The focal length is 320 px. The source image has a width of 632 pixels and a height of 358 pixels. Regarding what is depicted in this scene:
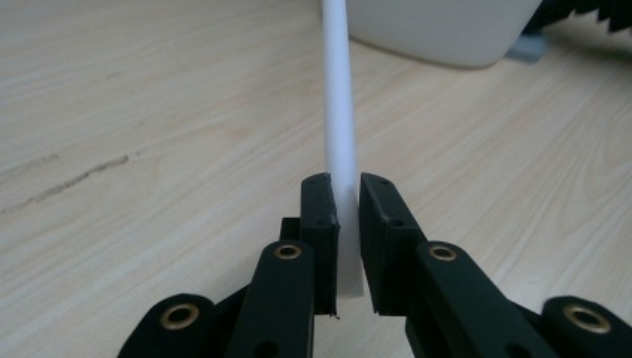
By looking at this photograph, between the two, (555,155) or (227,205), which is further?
(555,155)

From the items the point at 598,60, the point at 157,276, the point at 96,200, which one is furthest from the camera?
the point at 598,60

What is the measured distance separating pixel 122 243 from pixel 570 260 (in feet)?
0.761

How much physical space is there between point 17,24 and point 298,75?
232mm

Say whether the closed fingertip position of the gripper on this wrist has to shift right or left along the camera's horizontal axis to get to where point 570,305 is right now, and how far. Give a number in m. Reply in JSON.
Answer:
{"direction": "right", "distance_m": 0.035}

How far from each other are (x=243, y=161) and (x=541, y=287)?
0.570ft

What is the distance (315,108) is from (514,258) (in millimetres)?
153

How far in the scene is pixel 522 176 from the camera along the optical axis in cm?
20.7

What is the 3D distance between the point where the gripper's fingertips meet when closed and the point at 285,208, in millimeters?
70

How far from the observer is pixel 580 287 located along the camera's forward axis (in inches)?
6.44

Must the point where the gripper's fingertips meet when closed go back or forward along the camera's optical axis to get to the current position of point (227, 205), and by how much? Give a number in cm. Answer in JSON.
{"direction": "forward", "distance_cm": 6.3}

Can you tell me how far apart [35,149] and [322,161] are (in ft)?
0.553

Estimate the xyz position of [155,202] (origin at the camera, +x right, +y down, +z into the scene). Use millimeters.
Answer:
(-86, 12, 173)

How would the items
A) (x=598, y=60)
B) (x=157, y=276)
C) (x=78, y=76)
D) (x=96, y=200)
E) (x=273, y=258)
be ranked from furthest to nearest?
(x=598, y=60) > (x=78, y=76) > (x=96, y=200) > (x=157, y=276) > (x=273, y=258)

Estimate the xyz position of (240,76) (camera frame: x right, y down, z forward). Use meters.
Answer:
(-0.057, -0.077, 0.244)

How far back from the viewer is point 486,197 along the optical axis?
0.194 metres

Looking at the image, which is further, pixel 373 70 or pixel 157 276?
pixel 373 70

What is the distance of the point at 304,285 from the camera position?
6.1 centimetres

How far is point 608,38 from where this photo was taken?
0.336 metres

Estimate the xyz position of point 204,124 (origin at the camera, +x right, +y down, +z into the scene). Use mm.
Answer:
(-73, -36, 211)

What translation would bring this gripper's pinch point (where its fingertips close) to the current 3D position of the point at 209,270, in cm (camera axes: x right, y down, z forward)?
(-6.1, 3.6, 4.1)

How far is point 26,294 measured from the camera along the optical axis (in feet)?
0.461

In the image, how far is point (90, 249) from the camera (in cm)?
15.5

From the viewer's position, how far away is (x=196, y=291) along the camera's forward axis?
14.8cm

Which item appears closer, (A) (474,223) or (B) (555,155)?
(A) (474,223)

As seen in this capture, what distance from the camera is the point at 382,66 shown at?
0.269 meters

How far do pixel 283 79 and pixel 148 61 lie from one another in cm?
10.5
